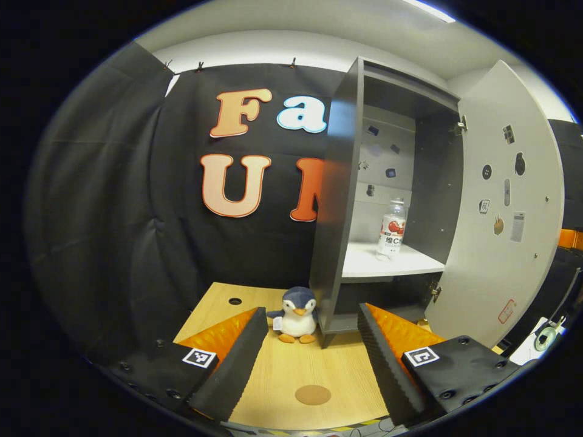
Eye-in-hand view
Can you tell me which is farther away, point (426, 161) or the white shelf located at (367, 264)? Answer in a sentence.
The farther one is point (426, 161).
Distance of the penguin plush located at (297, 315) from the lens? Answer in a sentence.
Its depth is about 52.2 cm.
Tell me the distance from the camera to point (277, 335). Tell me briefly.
Roughly 55.8 cm from the viewpoint.
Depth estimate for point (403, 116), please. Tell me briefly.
Close to 62.2 cm.
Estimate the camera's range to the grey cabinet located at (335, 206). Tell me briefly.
Roughly 47.8 cm.
